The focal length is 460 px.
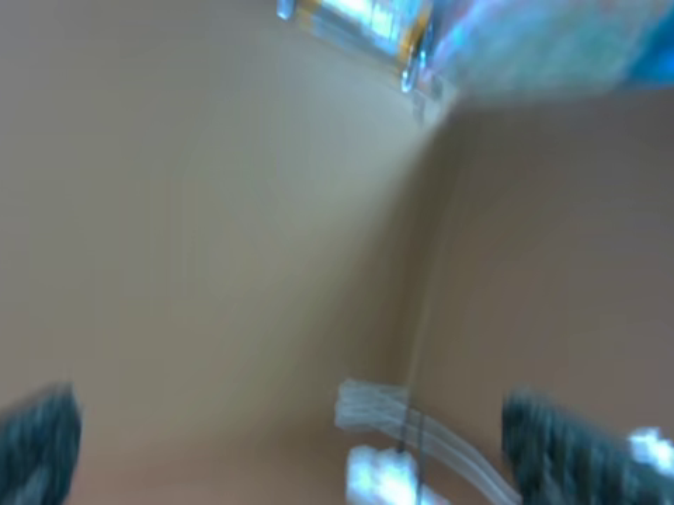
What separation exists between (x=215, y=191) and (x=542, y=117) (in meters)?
0.705

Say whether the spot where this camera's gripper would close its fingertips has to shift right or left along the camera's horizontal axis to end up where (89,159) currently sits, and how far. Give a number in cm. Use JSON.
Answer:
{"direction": "left", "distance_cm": 32.1}

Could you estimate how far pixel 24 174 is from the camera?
1.742 feet

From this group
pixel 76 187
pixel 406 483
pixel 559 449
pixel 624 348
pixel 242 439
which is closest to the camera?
pixel 559 449

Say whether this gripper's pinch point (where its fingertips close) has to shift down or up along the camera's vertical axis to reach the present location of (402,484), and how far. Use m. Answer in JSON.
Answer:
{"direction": "down", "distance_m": 0.309}

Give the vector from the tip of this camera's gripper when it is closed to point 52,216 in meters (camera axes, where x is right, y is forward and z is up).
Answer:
(-0.361, 0.467, 0.081)

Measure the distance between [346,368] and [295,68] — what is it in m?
0.641

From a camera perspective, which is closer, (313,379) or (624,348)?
(624,348)

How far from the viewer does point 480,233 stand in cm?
105.4

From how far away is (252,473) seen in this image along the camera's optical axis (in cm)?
68.8

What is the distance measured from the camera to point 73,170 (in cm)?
56.8

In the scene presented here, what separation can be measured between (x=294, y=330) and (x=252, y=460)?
26.0 cm

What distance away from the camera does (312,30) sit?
2.549 ft

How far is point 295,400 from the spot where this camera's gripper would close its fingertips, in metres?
0.900

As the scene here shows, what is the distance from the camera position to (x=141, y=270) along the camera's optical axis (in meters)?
0.660

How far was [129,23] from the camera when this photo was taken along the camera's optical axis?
1.897ft

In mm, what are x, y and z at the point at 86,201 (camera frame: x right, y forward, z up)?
(-338, 586, 69)

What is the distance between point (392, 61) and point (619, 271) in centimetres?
58.1

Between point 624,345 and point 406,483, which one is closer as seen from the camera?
point 406,483

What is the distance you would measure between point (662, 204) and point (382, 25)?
0.590 m

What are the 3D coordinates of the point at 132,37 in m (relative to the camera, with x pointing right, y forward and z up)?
(-0.273, 0.584, 0.288)

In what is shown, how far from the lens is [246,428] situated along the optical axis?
82.0 centimetres

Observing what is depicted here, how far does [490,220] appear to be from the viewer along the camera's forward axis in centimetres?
104.1

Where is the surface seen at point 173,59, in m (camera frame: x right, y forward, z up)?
(-0.232, 0.627, 0.274)

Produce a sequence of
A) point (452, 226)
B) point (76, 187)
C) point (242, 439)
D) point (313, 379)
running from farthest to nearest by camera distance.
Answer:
point (452, 226), point (313, 379), point (242, 439), point (76, 187)

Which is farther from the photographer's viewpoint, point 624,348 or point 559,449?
point 624,348

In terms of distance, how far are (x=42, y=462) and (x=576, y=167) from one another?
1014 millimetres
